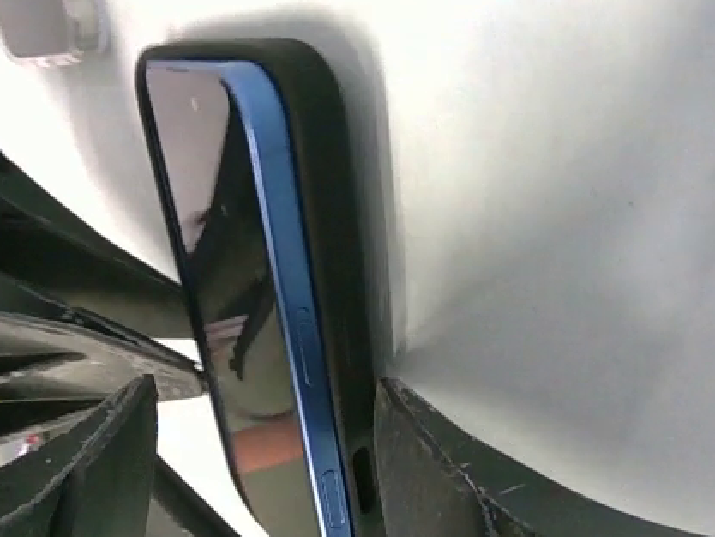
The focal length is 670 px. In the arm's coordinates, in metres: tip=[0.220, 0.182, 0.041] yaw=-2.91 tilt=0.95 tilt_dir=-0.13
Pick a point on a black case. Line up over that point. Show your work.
Black case: at (306, 83)
Going straight down, the gripper lands at: (283, 378)
Gap right in the picture ~ -0.006 m (as if seen from straight overhead; perspective puts the point's pixel right of the landing spot)
Gap up in the picture ~ 0.063 m
Picture right, in the arm's axes = (cos(yaw), sin(yaw)) = (cos(-2.91), sin(-2.91)) = (-0.973, -0.230)
Picture up, in the arm's axes = (-sin(yaw), cos(yaw)) = (0.230, -0.973)
Move = gap right * picture right + gap up * picture up = -0.006 * (-0.973, -0.230) + 0.063 * (0.230, -0.973) = (0.020, -0.060) m
New position = tip + move = (0.220, 0.182) + (0.020, -0.060) = (0.240, 0.122) m
Length of the move = sqrt(0.020**2 + (-0.060)**2) = 0.063 m
Already lined up (within 0.02 m)? 0.063 >= 0.02, so no
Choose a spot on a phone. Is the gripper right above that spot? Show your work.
Phone: at (246, 119)
Going straight down, the gripper lands at: (283, 378)
Gap right in the picture ~ -0.009 m
Gap up in the picture ~ 0.058 m
Picture right, in the arm's axes = (cos(yaw), sin(yaw)) = (cos(-2.91), sin(-2.91)) = (-0.973, -0.230)
Picture up, in the arm's axes = (-sin(yaw), cos(yaw)) = (0.230, -0.973)
Move = gap right * picture right + gap up * picture up = -0.009 * (-0.973, -0.230) + 0.058 * (0.230, -0.973) = (0.022, -0.054) m
New position = tip + move = (0.220, 0.182) + (0.022, -0.054) = (0.242, 0.128) m
Length of the move = sqrt(0.022**2 + (-0.054)**2) = 0.058 m
Lined up (within 0.02 m)? 0.058 >= 0.02, so no
